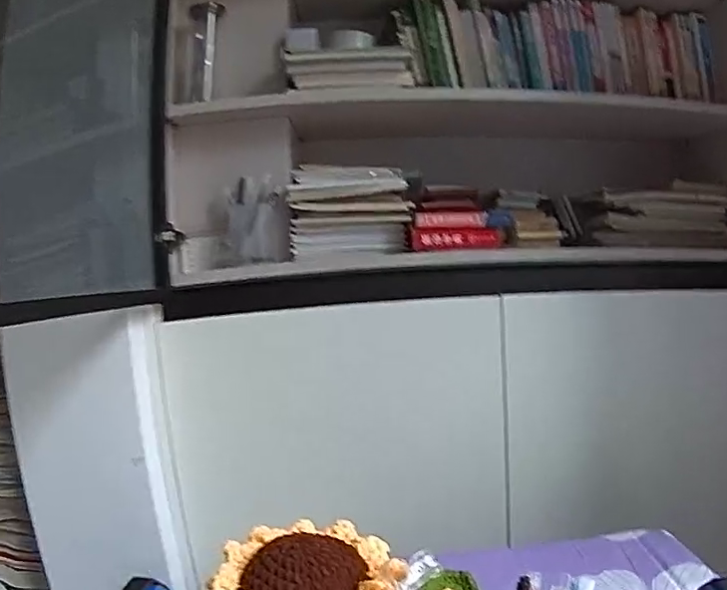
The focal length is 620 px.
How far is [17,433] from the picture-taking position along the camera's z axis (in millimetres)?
826

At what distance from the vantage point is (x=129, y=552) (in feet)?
2.723

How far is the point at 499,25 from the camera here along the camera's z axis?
1041mm

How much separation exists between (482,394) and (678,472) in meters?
0.380

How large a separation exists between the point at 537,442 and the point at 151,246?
0.661m

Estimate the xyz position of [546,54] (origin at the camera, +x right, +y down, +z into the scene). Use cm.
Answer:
(31.9, -45.7, 103.5)

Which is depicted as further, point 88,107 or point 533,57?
point 533,57

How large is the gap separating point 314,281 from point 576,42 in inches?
26.10

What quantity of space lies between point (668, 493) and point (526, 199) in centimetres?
57.9

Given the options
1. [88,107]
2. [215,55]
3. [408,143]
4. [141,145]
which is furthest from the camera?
[408,143]

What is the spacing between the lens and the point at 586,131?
44.36 inches

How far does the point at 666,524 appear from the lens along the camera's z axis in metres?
0.902

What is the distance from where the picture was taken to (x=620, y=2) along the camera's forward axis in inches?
40.87

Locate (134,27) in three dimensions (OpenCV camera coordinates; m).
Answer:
(-0.350, -0.414, 0.819)

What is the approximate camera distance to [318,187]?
3.107 feet

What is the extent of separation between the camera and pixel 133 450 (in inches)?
32.54

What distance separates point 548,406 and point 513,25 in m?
0.696

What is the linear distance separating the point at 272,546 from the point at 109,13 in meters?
0.718

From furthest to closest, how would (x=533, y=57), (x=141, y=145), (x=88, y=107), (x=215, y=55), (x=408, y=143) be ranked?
(x=408, y=143)
(x=533, y=57)
(x=215, y=55)
(x=141, y=145)
(x=88, y=107)

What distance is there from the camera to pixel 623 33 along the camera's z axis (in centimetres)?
103.8

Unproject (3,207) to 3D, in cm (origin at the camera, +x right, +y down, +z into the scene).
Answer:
(-34.6, -9.8, 51.3)

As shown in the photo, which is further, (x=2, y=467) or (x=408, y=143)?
(x=408, y=143)

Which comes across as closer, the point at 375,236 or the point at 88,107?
the point at 88,107
